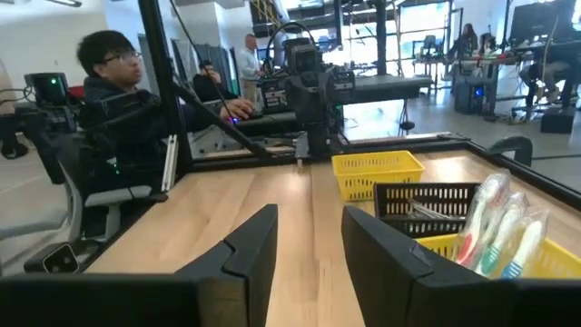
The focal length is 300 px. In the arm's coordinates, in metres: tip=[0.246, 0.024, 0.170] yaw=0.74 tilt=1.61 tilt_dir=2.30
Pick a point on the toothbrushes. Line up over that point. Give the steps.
Toothbrushes: at (502, 231)
Where the gripper would land: below the image
Offset right in the image ≈ 0.197 m
Offset up in the image ≈ 0.165 m
Image right, in the arm's axes = (cos(yaw), sin(yaw)) = (cos(0.74), sin(0.74)) = (0.738, 0.674)
Image up, in the arm's axes = (-sin(yaw), cos(yaw)) = (-0.674, 0.738)
Move = offset right × image right + offset up × image up = 0.197 × (0.738, 0.674) + 0.165 × (-0.674, 0.738) = (0.034, 0.255) m
New position = tip + move = (0.246, 0.024) + (0.034, 0.255) = (0.280, 0.279) m
Length of the move = √(0.034² + 0.255²) = 0.257 m
Already lined up (within 0.02 m)? 0.257 ≥ 0.02, so no
